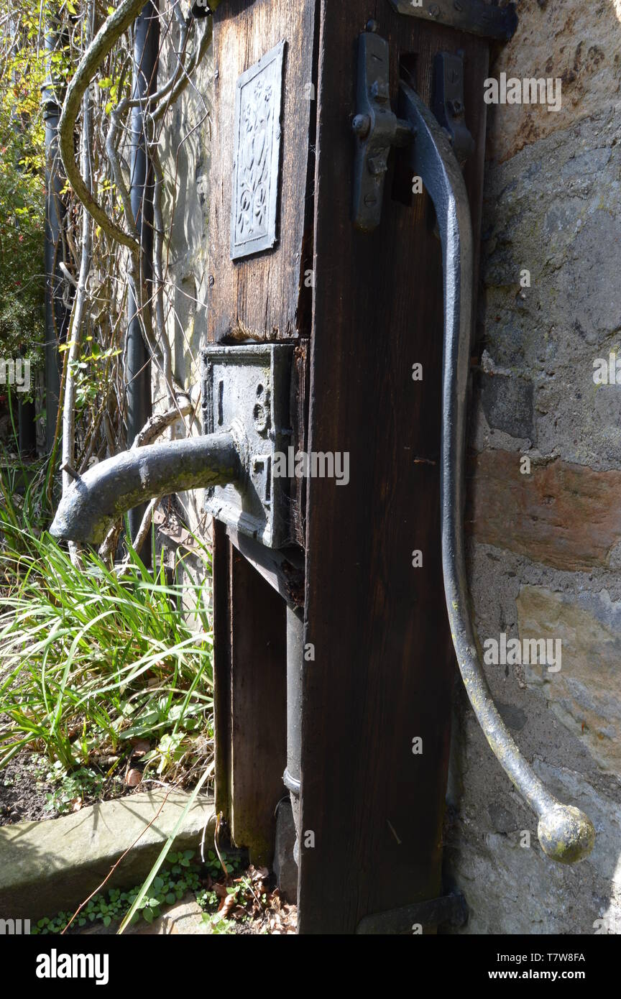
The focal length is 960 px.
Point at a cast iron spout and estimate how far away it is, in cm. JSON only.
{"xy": [141, 481], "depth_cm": 117.1}
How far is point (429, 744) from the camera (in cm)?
121.1
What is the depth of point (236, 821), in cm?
162.5
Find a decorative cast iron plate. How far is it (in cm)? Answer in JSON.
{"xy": [256, 155], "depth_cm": 118.3}
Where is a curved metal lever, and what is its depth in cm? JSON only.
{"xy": [459, 317], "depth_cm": 99.0}
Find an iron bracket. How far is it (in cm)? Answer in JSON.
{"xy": [374, 131], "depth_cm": 101.6}
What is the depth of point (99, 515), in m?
1.14
